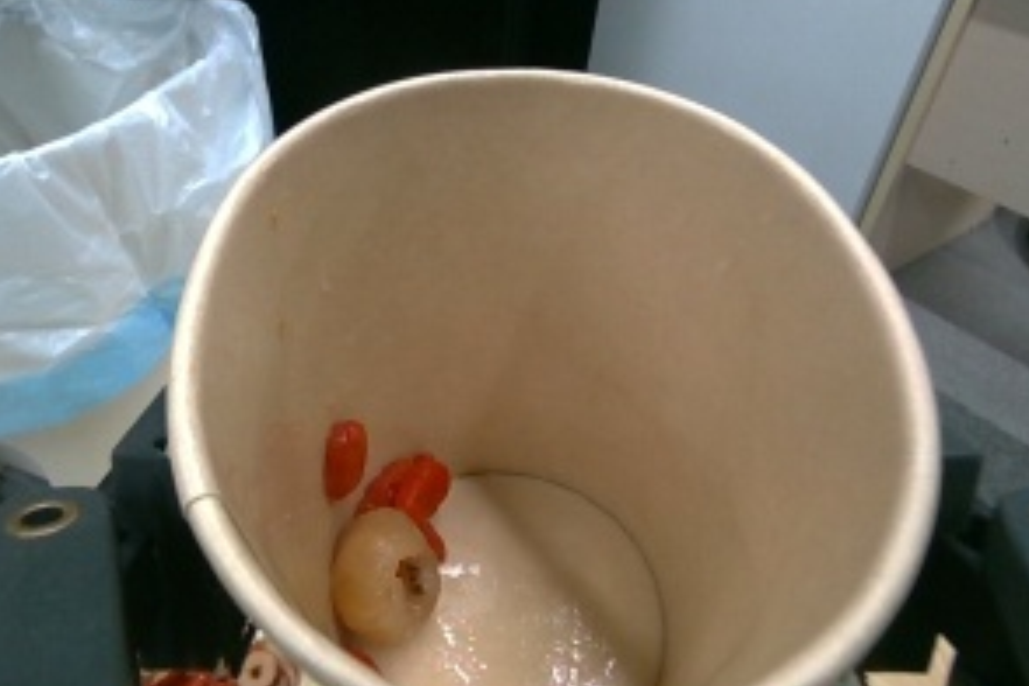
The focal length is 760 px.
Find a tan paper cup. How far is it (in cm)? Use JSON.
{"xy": [523, 271], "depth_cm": 13.2}
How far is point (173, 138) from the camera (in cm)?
32.7
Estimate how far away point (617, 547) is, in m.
0.160
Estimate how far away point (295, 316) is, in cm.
9.8
